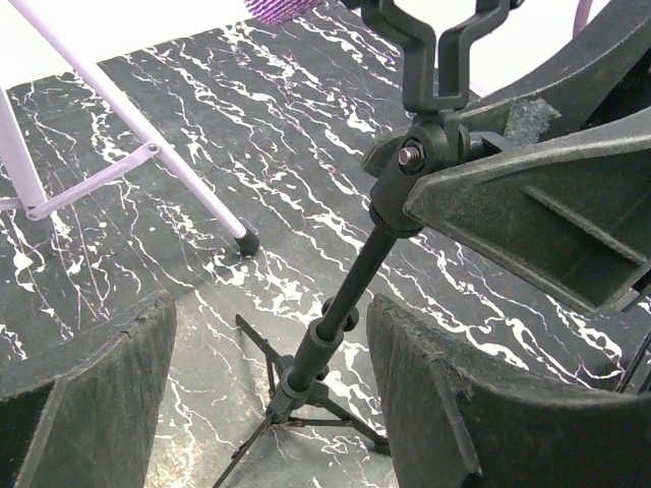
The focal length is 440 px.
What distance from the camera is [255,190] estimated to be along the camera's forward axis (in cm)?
49.7

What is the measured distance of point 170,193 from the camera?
46.4 cm

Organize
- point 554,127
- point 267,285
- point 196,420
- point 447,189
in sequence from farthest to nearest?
point 267,285 > point 196,420 > point 554,127 > point 447,189

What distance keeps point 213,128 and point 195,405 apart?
342 mm

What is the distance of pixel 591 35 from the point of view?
176 millimetres

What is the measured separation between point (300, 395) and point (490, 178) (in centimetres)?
19.5

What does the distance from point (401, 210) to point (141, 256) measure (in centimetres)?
33.5

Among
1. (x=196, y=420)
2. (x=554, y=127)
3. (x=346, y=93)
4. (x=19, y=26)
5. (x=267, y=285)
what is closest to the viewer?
(x=554, y=127)

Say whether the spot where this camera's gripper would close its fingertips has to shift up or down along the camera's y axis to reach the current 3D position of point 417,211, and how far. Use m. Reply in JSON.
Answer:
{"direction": "up", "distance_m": 0.028}

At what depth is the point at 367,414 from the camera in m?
0.38

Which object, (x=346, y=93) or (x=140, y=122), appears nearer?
(x=140, y=122)

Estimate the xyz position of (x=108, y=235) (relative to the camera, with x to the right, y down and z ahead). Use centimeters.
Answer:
(-21.5, -0.9, 41.4)

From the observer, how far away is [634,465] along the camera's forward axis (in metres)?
0.05

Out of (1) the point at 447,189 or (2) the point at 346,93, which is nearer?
(1) the point at 447,189

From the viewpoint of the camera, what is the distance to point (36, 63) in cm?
52.4

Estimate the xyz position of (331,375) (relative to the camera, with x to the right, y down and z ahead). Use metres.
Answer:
(0.004, 0.116, 0.387)

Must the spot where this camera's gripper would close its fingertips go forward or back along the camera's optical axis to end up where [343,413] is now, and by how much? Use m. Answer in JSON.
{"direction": "forward", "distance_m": 0.170}

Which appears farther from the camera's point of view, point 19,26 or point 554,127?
point 19,26

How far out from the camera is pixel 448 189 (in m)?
0.13

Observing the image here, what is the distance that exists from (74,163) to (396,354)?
0.47 meters

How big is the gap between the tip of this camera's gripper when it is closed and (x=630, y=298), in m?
0.12

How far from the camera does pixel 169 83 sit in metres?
0.57

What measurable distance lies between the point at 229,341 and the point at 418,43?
0.31 m

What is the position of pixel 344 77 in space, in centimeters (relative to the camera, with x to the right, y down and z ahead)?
(2.7, -25.3, 67.7)

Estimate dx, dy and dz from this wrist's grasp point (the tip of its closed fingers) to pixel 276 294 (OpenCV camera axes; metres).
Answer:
(-0.029, 0.030, 0.275)

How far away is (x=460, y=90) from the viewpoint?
13.6 cm

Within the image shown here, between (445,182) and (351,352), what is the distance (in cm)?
30.0
